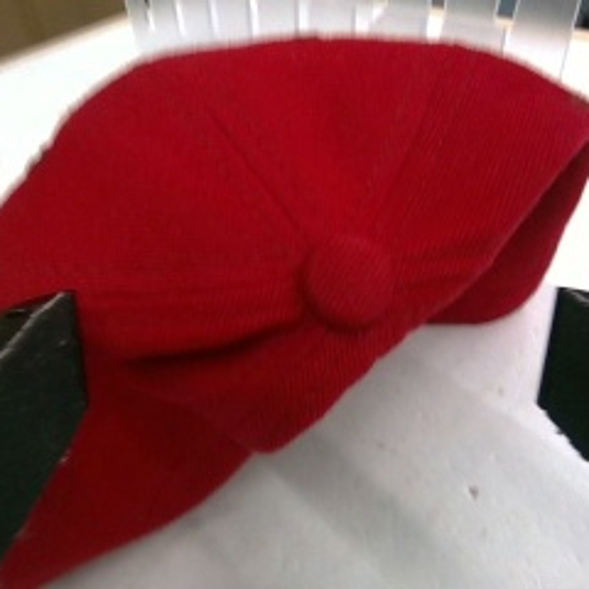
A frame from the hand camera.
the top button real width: 1.6 centimetres.
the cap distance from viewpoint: 10.6 centimetres.
